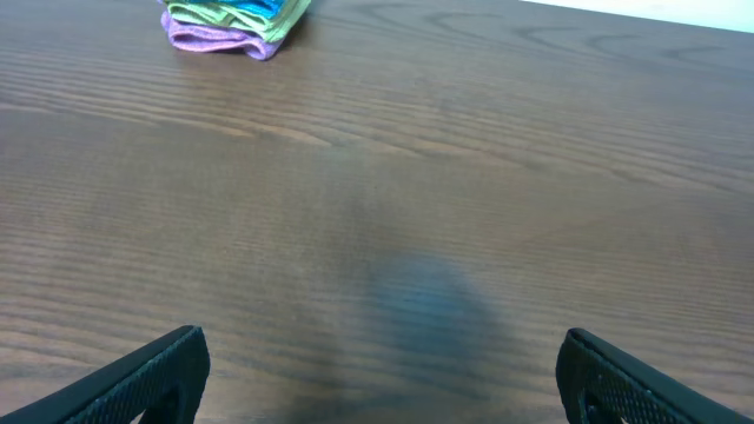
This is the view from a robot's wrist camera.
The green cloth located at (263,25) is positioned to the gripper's left.
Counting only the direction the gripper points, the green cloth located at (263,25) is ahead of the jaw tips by 31.2 cm.
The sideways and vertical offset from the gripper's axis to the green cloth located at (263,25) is 10.6 cm to the left and 7.3 cm up.
